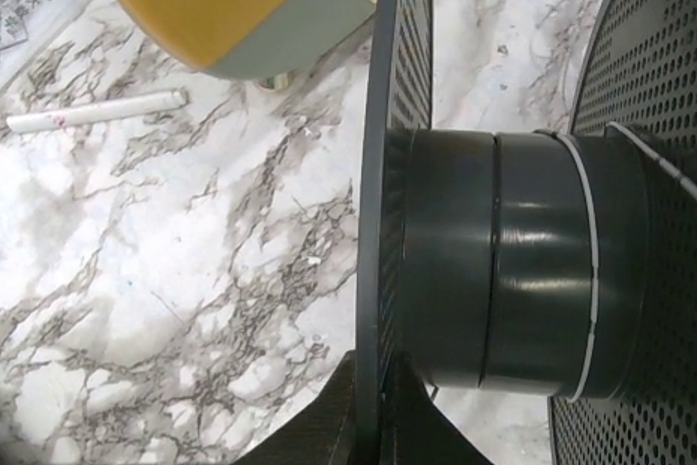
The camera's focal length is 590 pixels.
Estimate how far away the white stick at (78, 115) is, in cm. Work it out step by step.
Actual size ~ 12.4 cm
Edges: (10, 126), (186, 98)
Size in pixels = sqrt((186 - 10)**2 + (126 - 98)**2) = 178 px
Depth = focal length * actual size / size in pixels = 590 * 12.4 / 178 = 41.1 cm
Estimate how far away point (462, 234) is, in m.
0.155
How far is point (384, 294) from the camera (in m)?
0.115
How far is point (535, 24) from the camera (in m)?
0.386
